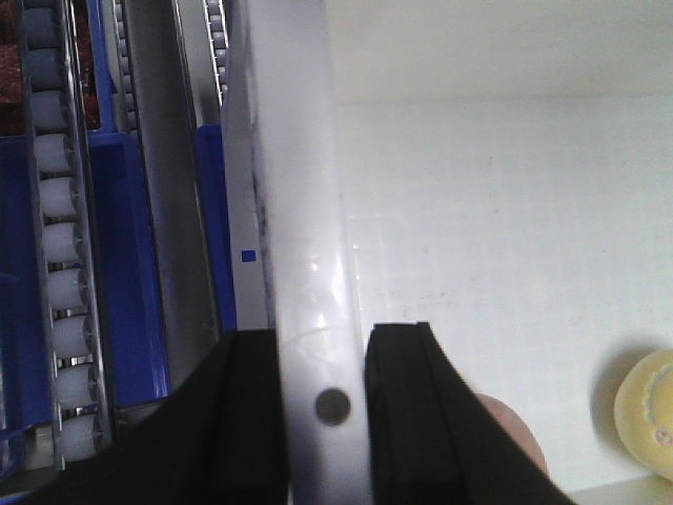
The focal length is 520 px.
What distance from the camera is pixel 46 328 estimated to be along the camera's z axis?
0.369 m

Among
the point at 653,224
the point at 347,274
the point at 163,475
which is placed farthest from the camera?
the point at 653,224

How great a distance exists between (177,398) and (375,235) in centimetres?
25.3

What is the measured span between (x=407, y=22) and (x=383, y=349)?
180 mm

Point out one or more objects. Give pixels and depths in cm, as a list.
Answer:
- bun [648, 416]: 31.0 cm

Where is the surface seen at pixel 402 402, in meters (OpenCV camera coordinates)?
(0.012, 0.027, 0.083)

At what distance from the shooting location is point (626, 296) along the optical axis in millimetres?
359

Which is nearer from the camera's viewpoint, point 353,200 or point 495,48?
point 495,48

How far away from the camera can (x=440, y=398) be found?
84 millimetres

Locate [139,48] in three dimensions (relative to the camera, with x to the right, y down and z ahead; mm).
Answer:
(-148, -146, 419)

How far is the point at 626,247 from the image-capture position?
36.4 cm

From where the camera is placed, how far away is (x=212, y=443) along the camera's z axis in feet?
0.256

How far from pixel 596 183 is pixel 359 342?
33.6 centimetres

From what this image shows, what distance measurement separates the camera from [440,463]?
0.071 metres

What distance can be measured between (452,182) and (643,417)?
0.179 metres

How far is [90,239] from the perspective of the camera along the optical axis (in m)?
0.385

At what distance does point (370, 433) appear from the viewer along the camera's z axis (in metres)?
0.082

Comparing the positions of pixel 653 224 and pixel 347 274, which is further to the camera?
pixel 653 224
